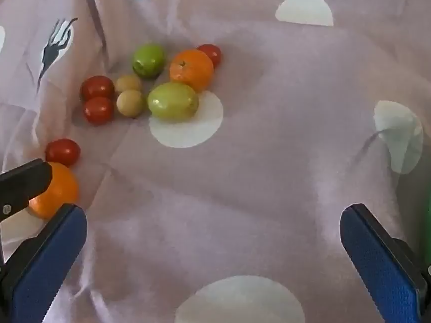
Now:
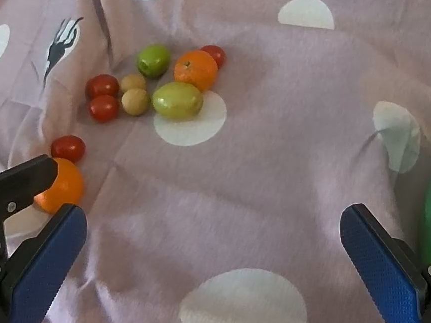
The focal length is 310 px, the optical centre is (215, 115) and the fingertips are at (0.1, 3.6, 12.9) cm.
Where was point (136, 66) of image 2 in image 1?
[131, 66]
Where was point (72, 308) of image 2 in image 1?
[66, 316]
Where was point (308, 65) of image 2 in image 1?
[308, 63]
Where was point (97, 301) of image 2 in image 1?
[92, 309]
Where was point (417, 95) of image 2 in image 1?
[419, 92]
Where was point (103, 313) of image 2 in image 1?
[98, 321]
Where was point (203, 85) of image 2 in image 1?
[199, 85]
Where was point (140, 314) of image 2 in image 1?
[135, 322]
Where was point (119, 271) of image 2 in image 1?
[114, 277]
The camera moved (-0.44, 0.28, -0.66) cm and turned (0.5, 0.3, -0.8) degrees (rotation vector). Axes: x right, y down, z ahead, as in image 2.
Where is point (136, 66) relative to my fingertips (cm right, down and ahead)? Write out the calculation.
Match in image 1: (131, 66)
Lens distortion: small
Without the rotation = (131, 66) rotated by (-0.5, -0.3, 0.8) degrees = (130, 68)
Shift in x = 130 - 136 = -6 px, too small to triangulate
Estimated depth ≈ 33.7 cm
Right of the camera ≈ -8.9 cm
Down from the camera ≈ -5.6 cm
From the fingertips = (right, down, depth) - fingertips = (-8.9, -5.6, 33.7) - (0.1, 3.6, 12.9) = (-9.0, -9.2, 20.8) cm
Would closing now pinch that exact spot? no
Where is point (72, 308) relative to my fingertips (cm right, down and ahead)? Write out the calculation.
Match in image 1: (66, 316)
Lens distortion: too large to triangulate
Estimated depth ≈ 14.8 cm
Right of the camera ≈ -8.8 cm
Down from the camera ≈ 11.9 cm
From the fingertips = (right, down, depth) - fingertips = (-8.8, 11.9, 14.8) - (0.1, 3.6, 12.9) = (-8.9, 8.3, 1.9) cm
Would closing now pinch that exact spot? no
